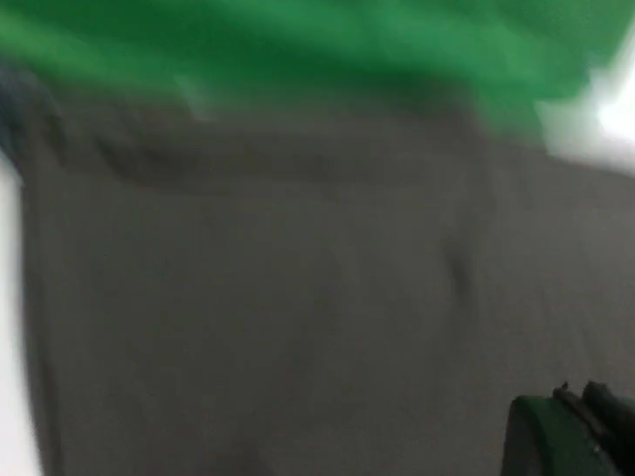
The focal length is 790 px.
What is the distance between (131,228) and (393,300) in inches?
7.12

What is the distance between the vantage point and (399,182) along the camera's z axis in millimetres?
650

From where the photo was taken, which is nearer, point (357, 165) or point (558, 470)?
point (558, 470)

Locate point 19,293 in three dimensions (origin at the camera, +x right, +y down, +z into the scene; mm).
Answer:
(-170, 31, 443)

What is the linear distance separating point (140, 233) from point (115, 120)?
0.432 ft

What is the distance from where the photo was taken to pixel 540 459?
100mm

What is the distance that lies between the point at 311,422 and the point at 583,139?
53.0cm

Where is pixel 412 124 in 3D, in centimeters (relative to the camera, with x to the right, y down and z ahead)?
(8.7, -10.4, 73.2)

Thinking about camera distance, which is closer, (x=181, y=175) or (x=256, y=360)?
(x=256, y=360)

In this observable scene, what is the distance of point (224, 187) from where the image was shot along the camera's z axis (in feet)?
1.90

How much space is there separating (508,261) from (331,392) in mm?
218

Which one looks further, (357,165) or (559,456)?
(357,165)

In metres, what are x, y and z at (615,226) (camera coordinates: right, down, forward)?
(0.254, -0.009, 0.693)

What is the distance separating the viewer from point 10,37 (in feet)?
1.94

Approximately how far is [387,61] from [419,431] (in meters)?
0.41

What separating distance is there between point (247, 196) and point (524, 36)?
382 mm

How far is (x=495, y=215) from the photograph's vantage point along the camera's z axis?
25.74 inches

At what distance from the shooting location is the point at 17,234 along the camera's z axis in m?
0.48

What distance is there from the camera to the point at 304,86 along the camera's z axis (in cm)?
73.2

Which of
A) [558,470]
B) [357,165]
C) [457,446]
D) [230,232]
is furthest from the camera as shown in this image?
[357,165]

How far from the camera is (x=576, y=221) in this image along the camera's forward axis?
0.68 metres

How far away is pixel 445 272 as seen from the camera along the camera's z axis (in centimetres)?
57.3

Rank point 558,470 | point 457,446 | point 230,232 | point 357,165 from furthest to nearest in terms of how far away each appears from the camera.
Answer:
point 357,165 > point 230,232 > point 457,446 > point 558,470
